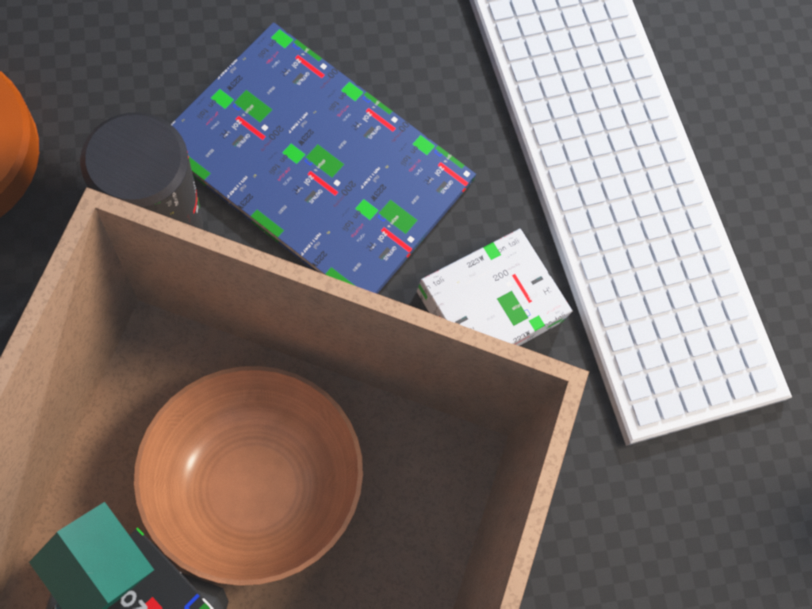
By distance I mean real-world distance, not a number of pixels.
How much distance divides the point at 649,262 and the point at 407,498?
0.254 meters

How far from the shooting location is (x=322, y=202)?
0.749 m

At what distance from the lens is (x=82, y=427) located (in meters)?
0.688

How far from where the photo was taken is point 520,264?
73.3 cm

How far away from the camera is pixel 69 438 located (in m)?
0.676

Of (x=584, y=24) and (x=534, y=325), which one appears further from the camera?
(x=584, y=24)

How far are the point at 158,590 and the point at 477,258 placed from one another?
31.8 centimetres

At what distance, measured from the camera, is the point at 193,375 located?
0.708 metres

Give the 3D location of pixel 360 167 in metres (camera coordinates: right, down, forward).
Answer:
(-0.034, -0.103, 0.761)

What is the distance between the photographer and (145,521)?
0.626m

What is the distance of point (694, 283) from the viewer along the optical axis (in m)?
0.756

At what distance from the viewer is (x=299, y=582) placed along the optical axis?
2.206ft

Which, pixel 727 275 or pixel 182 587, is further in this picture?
pixel 727 275

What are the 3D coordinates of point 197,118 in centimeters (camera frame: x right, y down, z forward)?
(-15.8, -14.0, 75.9)

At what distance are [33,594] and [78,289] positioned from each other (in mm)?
214

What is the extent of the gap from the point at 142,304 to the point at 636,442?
1.204ft

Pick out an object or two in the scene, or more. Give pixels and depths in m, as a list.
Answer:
- block (90, 562): 0.523 m
- can (142, 166): 0.624 m

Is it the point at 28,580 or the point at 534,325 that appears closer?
the point at 28,580
